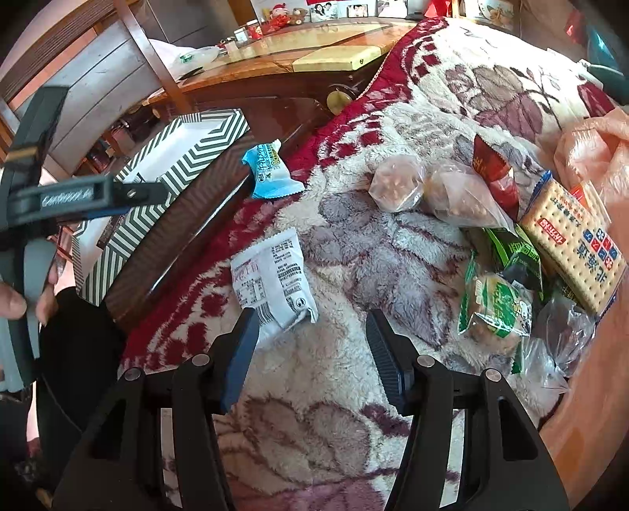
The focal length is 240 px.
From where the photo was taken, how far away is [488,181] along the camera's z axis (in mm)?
141

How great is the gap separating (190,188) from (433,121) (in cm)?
31.9

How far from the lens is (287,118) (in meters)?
0.299

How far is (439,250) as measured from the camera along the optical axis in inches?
6.38

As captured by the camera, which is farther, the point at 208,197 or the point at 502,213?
the point at 208,197

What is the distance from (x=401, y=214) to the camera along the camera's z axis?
0.186 m

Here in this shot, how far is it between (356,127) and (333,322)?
0.235 meters

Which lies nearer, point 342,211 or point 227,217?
point 342,211

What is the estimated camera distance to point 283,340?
0.160 meters

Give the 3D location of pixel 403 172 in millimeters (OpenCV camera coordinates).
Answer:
(68, -63, 163)

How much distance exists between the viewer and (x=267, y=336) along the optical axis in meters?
0.158

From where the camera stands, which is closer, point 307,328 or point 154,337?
point 307,328

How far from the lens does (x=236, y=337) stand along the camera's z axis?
0.091m

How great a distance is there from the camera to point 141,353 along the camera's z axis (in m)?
0.184

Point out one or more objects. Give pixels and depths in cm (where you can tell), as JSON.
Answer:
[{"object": "cracker pack", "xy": [573, 240]}, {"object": "striped-rim white box", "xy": [188, 157], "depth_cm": 25.5}, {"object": "white packet", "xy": [275, 275], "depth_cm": 16.4}, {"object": "red-and-cream fleece blanket", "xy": [392, 244], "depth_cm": 17.4}, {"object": "blue packet", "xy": [269, 173], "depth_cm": 22.0}]

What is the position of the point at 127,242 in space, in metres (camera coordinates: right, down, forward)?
(-0.220, -0.018, 0.229)

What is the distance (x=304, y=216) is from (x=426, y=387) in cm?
16.3

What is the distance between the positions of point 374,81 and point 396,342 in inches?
17.04
